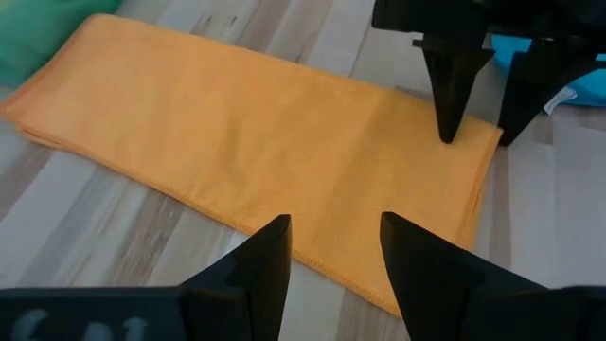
[request] What's the planar correction from the current tool axis to the green towel at pixel (39, 22)? Report lengths in millimetres.
[reply] left by 239 mm; up by 88 mm
[request] How far forward must the end effector still travel before its fingertips draw even with the yellow towel at pixel (263, 137)? Report lengths in millimetres.
[reply] 157 mm
[request] what's the side-to-side gap from the fingers to the yellow towel at pixel (263, 137)
Report lengths in millimetres.
[reply] left by 46 mm
